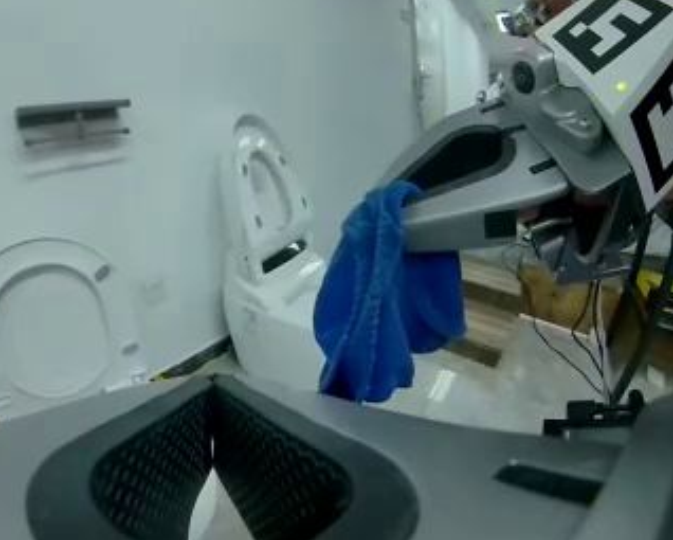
Of the dangling cloth at <388, 295> and pixel <255, 424>, the one farther from the camera is the dangling cloth at <388, 295>.
Of pixel <337, 272> and pixel <136, 227>, the one farther from the camera is pixel <136, 227>.
Of pixel <458, 18> and pixel <439, 45>, the one farther from the camera is pixel <458, 18>.
Of pixel <229, 483> and pixel <420, 96>, the one farther from the camera is pixel <420, 96>.
